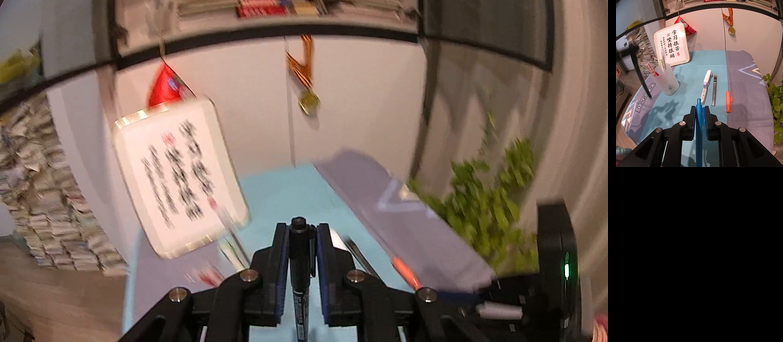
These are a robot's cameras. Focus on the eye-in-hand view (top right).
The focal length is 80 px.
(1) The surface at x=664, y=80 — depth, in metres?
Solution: 0.230 m
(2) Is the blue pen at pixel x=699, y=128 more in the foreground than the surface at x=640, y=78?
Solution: yes
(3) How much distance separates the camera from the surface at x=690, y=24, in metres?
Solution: 0.528 m
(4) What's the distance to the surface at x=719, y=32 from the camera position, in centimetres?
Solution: 52.6 cm
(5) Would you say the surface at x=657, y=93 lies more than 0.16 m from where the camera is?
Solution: yes
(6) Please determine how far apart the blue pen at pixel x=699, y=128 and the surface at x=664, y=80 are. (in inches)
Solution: 7.2 in
